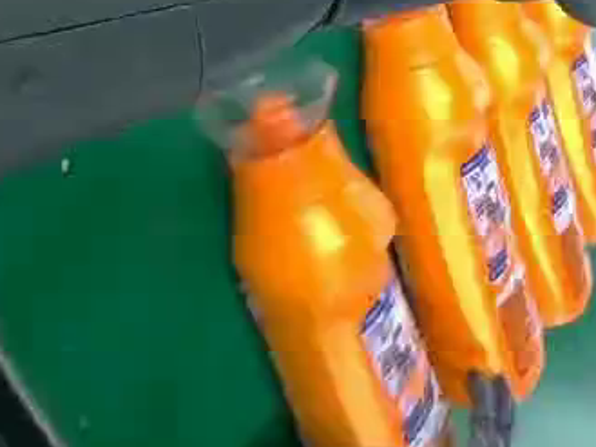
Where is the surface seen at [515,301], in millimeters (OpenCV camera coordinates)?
(135, 49, 469)

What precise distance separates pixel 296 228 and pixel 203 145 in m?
0.06

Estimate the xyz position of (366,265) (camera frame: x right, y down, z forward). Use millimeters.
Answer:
(33, 19, 368)

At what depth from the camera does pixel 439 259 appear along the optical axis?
0.44 m

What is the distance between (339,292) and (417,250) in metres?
0.10

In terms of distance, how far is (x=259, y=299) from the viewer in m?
0.37

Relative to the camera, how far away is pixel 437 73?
0.41m

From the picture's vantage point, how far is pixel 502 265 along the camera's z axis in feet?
1.50

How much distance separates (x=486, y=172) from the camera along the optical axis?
0.44 metres

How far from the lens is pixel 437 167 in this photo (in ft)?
1.37

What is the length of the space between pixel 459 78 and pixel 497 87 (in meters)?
0.07

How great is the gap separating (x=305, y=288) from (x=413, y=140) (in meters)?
0.11

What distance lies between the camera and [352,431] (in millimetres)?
390

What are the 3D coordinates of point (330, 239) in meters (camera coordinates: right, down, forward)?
(0.016, 0.007, 0.356)

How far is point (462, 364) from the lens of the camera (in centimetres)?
46.8

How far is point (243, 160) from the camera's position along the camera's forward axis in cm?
35.4

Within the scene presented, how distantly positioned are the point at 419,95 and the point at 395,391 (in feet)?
0.51
